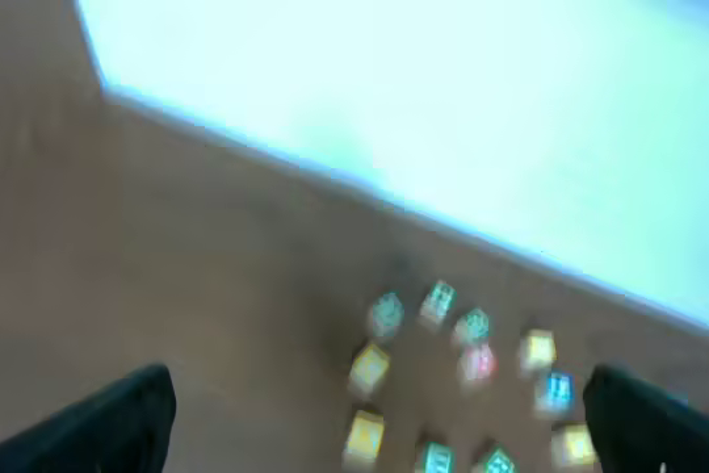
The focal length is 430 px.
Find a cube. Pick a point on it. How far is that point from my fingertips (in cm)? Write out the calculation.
Where the fingertips would meet: pixel (372, 388), depth: about 9.5 cm
Cube: pixel (370, 363), depth: about 46.2 cm
Forward = object depth - fingertip depth = 46.2 - 9.5 = 36.7 cm
Right of the fingertips: about -0.5 cm
Down from the fingertips: about 10.2 cm
Total distance = sqrt(forward^2 + right^2 + down^2) = sqrt(36.7^2 + (-0.5)^2 + 10.2^2) = 38.1 cm
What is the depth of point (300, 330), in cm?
49.6
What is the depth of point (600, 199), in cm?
53.4
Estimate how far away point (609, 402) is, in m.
0.082
